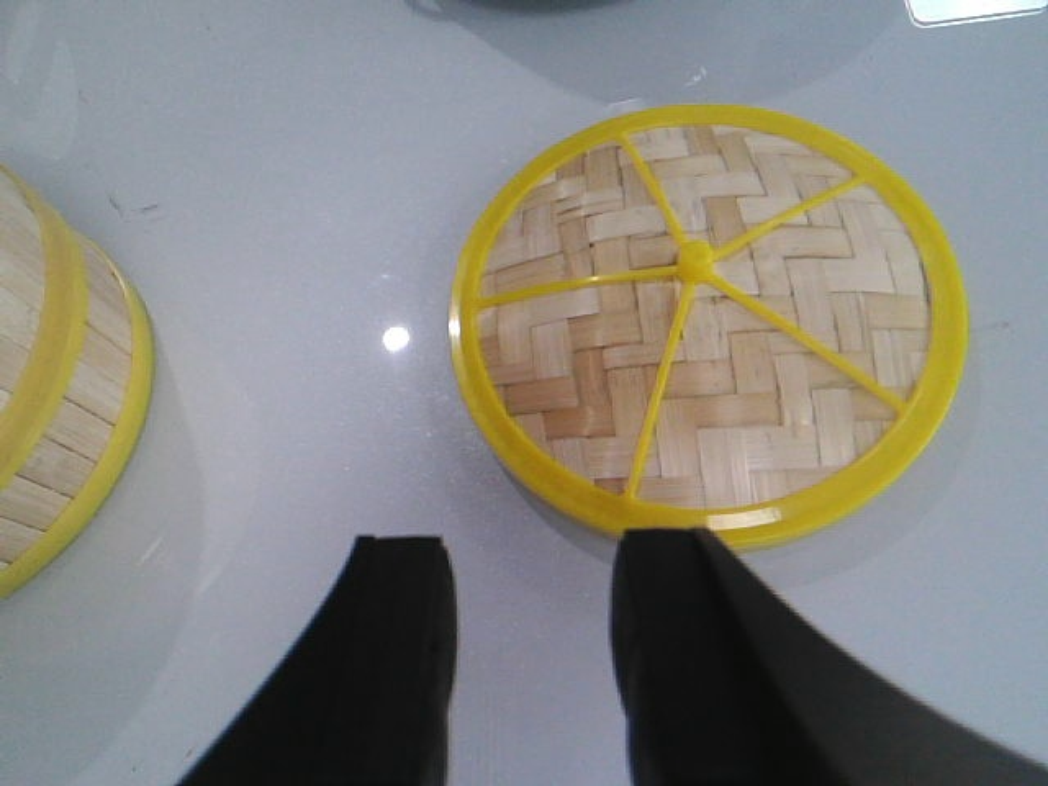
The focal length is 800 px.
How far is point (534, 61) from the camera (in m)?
0.457
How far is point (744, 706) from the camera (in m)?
0.075
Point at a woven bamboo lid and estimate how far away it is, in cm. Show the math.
Location: (711, 320)
Edge pixels: (453, 303), (965, 344)
Span in the image = √((965 - 453)² + (344 - 303)²) = 514 px
Physical span ≈ 21.6 cm
Depth = focal length × physical span / span in the image = 800 × 21.6 / 514 = 33.6 cm
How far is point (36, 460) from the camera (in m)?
0.334
